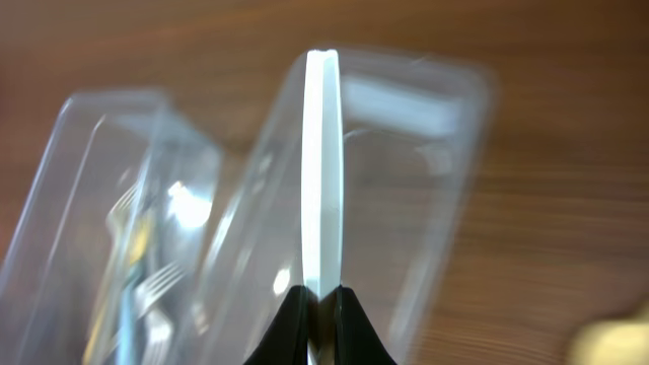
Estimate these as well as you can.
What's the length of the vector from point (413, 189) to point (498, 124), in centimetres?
9.1 cm.
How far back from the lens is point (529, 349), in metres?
0.232 m.
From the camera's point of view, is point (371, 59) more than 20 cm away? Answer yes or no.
Yes.
